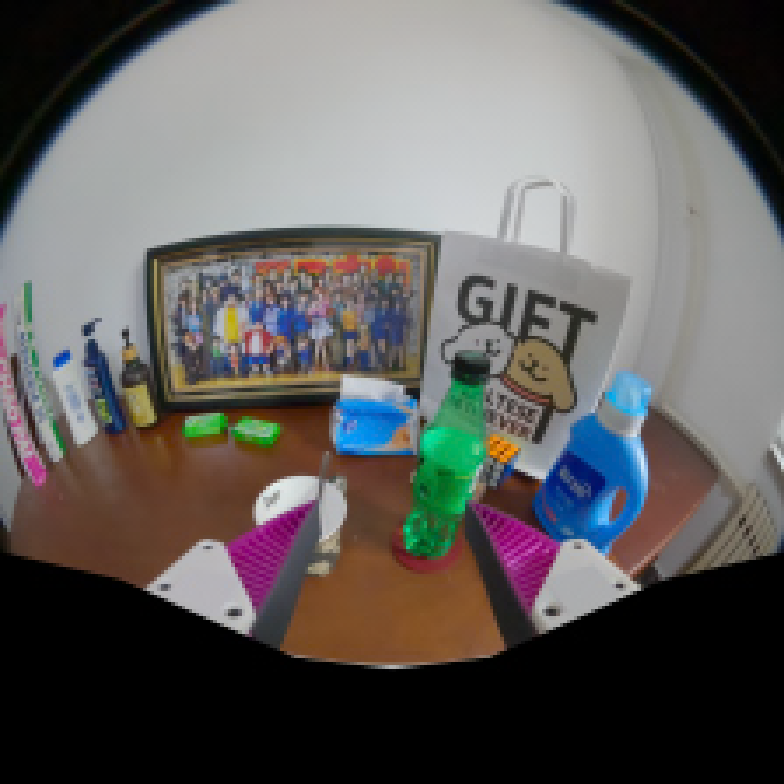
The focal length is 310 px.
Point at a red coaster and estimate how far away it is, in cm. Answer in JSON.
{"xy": [418, 565], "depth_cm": 31.8}
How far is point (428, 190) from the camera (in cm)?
55.0
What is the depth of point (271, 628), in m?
0.066
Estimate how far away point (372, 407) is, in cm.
47.7
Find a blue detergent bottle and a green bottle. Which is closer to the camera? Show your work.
Blue detergent bottle: at (603, 456), depth: about 27.6 cm
Green bottle: at (453, 449), depth: about 24.9 cm
Compare the depths: 24.9 < 27.6
Closer to the camera: green bottle
